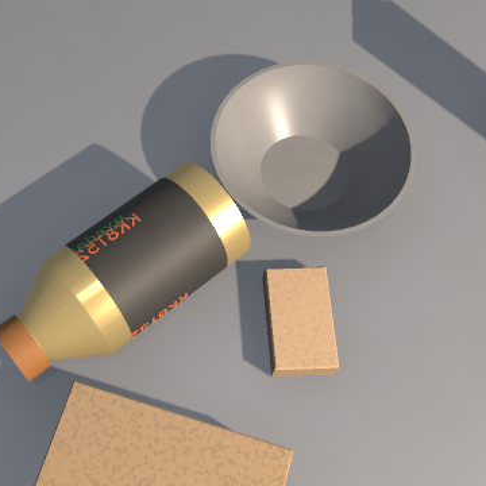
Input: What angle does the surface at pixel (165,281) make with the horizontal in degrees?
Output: 51 deg
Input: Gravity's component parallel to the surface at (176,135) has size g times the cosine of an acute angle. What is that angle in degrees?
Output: 90 deg
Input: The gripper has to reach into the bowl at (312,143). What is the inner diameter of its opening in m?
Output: 0.103 metres
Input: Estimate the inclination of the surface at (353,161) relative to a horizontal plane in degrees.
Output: 42 deg
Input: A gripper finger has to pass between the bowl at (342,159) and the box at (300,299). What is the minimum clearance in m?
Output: 0.018 metres
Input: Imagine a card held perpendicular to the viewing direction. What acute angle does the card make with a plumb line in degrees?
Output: 65 deg
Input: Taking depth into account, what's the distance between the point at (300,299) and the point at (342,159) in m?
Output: 0.093 metres
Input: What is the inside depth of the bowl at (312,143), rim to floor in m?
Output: 0.030 metres
